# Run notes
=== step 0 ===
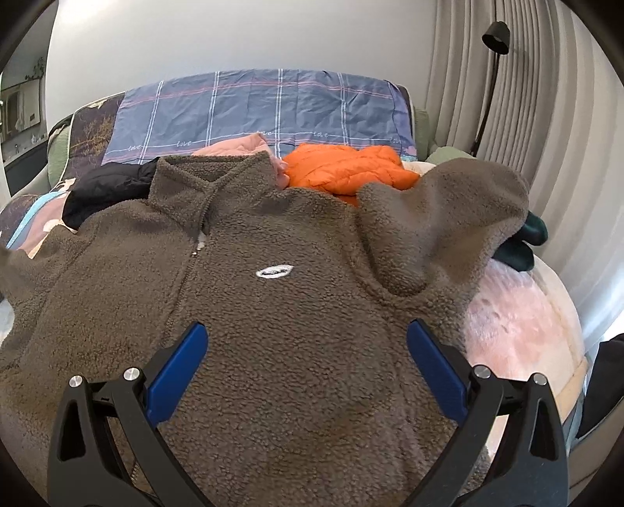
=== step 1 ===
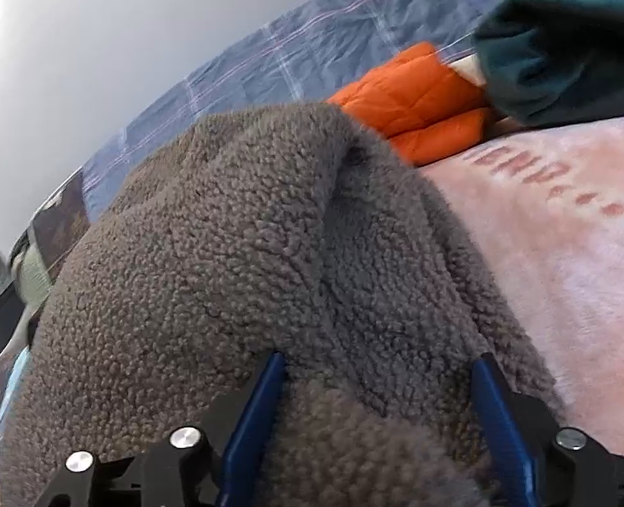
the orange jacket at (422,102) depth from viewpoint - 14.5 inches
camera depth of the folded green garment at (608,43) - 9.1 inches
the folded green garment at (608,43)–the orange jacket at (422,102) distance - 7.6 inches
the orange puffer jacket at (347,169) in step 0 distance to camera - 14.7 inches
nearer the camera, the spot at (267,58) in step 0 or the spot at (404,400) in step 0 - the spot at (404,400) in step 0
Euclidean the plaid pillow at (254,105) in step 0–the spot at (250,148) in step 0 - 27.6 inches
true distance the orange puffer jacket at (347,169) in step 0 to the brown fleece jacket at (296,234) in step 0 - 6.0 inches
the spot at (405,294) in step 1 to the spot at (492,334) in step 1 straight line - 1.4 inches
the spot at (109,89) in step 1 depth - 54.4 inches
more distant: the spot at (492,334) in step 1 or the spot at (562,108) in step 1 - the spot at (562,108) in step 1
